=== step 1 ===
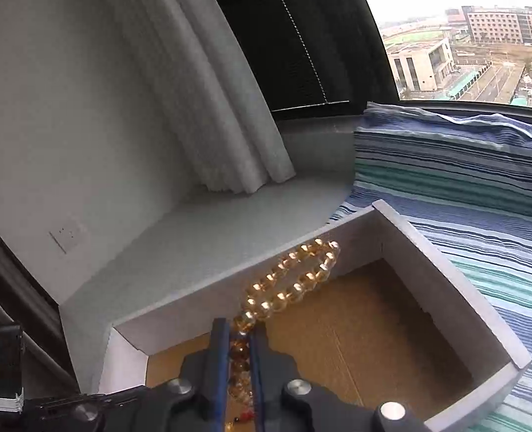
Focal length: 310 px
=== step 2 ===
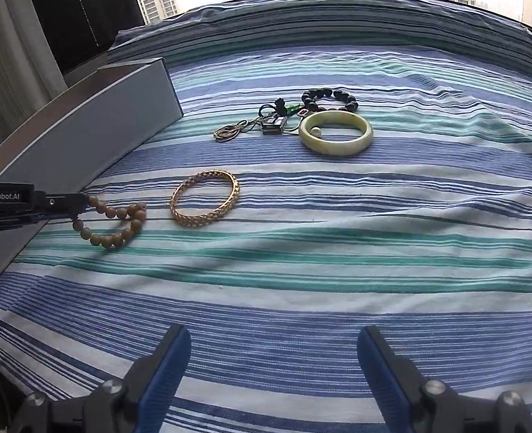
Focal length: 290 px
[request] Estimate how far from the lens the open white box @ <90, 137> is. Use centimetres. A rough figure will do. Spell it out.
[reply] thirty-one centimetres
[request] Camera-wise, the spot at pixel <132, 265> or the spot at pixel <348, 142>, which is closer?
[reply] the spot at pixel <132, 265>
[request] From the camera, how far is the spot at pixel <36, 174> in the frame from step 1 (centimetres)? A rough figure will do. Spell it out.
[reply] seventy-one centimetres
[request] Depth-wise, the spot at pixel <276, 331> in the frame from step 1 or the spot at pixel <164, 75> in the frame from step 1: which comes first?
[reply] the spot at pixel <276, 331> in the frame from step 1
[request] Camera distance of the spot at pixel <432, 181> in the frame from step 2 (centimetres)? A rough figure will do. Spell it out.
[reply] twenty-three centimetres
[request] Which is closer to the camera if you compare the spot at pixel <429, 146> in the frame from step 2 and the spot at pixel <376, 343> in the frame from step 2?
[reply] the spot at pixel <376, 343> in the frame from step 2
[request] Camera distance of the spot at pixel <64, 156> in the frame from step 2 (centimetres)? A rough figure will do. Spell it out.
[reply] thirty centimetres
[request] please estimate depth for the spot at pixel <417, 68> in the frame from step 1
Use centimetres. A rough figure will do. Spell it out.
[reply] fifty-nine centimetres
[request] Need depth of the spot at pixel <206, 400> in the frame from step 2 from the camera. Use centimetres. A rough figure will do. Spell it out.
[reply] fourteen centimetres
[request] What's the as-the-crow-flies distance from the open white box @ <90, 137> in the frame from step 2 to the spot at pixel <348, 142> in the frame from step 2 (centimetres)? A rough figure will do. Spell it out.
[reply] thirty-one centimetres
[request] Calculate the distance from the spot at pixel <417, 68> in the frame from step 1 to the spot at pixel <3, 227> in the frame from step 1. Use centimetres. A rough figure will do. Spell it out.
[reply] one hundred nineteen centimetres
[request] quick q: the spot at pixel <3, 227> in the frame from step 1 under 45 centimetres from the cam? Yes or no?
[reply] no
